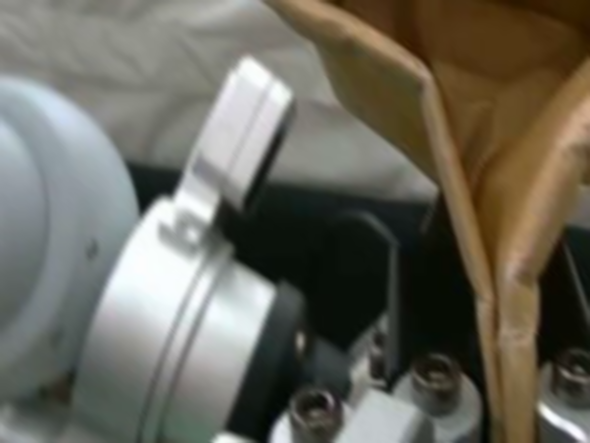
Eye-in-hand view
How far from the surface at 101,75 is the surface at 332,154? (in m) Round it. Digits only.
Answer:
0.23
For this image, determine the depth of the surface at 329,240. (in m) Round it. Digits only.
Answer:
0.59
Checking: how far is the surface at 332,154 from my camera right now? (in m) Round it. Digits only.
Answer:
0.55
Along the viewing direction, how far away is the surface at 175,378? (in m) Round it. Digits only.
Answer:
0.24
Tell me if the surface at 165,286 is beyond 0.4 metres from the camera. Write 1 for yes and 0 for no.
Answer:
0
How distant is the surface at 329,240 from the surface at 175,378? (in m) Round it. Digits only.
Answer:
0.36
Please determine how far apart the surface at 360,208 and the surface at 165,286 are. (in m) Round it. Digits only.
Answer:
0.34
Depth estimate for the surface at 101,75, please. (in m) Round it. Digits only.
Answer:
0.61
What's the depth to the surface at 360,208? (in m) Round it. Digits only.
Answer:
0.57
